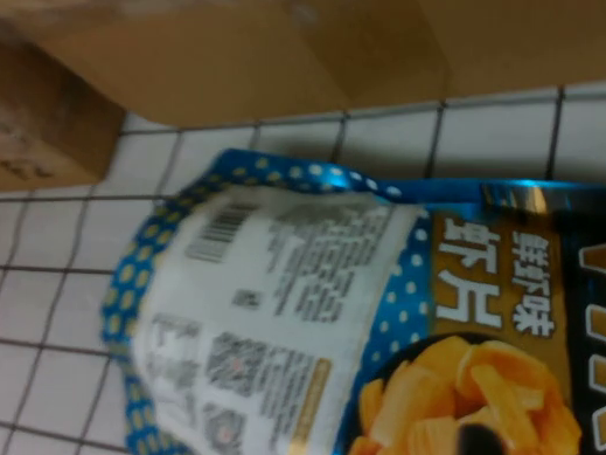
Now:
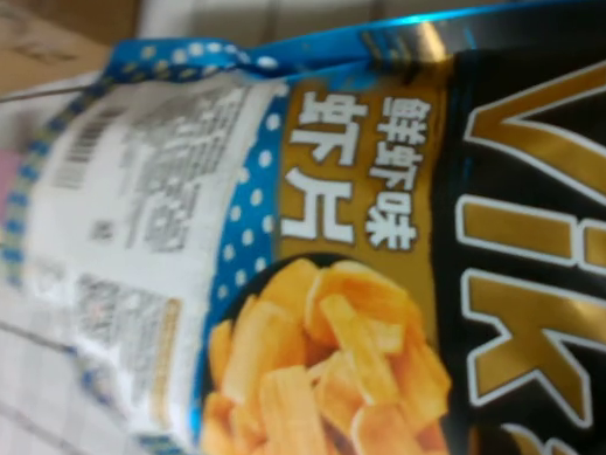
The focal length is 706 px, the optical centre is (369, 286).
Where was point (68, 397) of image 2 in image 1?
out of view
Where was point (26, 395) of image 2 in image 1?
out of view
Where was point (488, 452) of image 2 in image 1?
on the gripper
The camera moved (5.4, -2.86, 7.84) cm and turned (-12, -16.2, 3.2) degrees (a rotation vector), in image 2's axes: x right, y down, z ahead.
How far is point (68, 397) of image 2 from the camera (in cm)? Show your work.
In image 1: out of view, so can't triangulate
Depth by eye ≈ 30.5 cm
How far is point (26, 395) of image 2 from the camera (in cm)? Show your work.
In image 1: out of view, so can't triangulate
Depth by eye ≈ 32.9 cm
